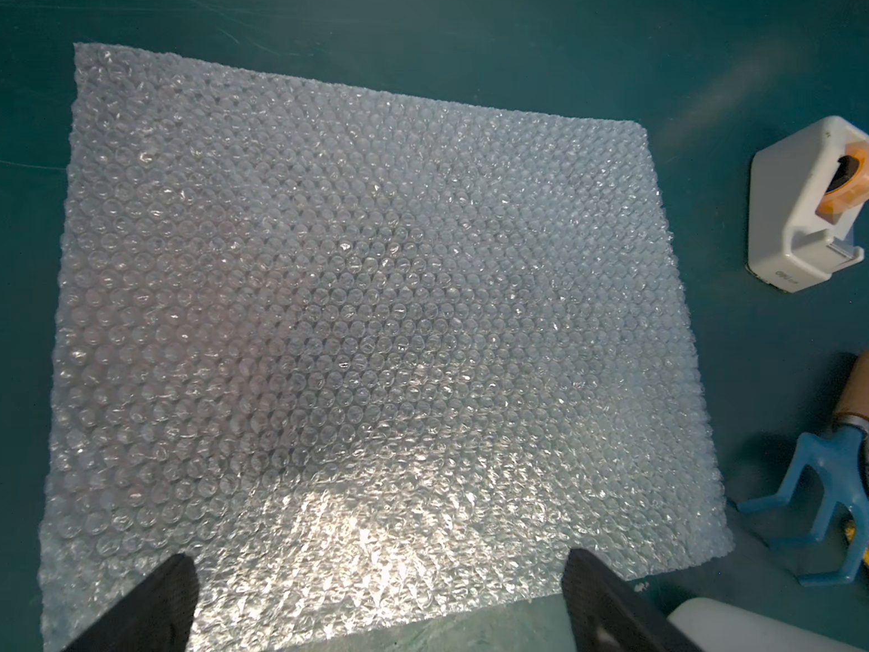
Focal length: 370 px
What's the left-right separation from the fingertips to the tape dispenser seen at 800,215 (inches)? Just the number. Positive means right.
+12.1
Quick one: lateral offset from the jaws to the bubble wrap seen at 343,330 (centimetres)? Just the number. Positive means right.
-2.1
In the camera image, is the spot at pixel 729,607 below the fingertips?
yes
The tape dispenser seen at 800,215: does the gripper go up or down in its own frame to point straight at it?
up
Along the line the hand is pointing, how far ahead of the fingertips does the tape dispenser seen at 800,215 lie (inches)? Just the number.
8.5
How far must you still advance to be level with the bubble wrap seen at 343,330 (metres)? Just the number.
0.125
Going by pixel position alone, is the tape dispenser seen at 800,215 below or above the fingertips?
above
